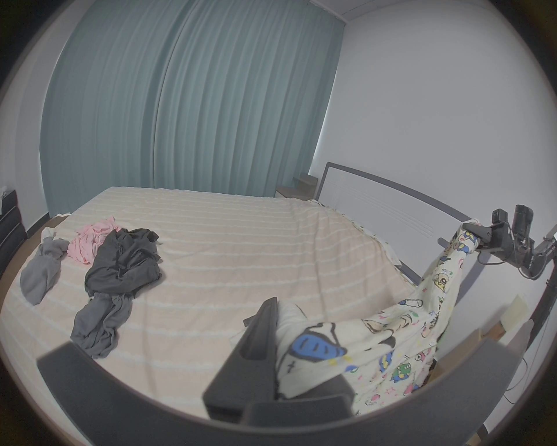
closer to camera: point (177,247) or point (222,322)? Point (222,322)
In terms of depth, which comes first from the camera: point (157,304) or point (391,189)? Point (157,304)
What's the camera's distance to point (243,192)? 63.0 inches
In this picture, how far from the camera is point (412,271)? 26.8 inches
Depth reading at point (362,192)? 42.2 inches
